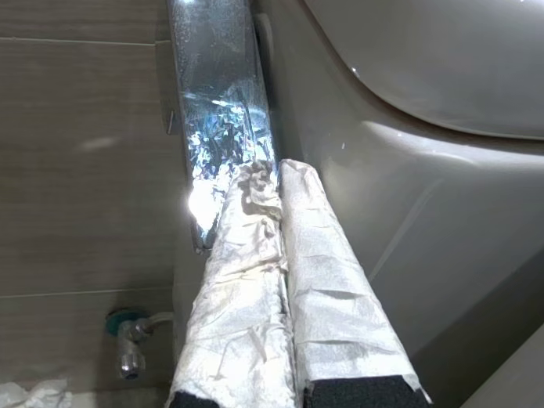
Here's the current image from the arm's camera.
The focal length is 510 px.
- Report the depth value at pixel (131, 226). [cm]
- Close to 48.7 cm.
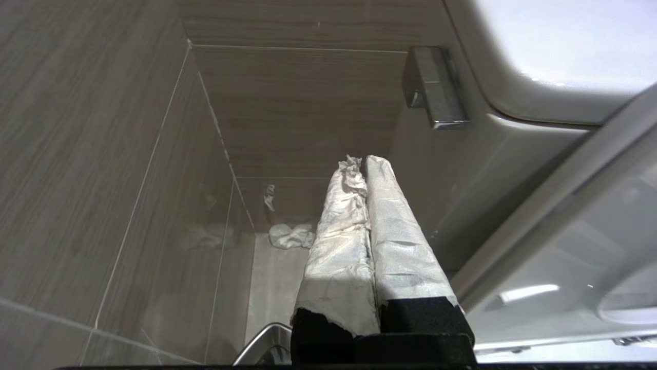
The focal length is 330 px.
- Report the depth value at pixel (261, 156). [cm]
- Close to 66.0 cm.
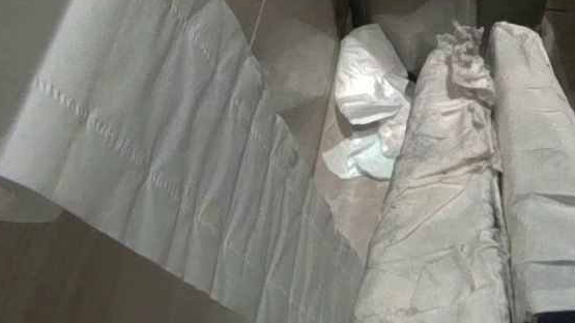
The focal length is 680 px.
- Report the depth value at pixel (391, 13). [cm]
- Close to 78.9 cm.
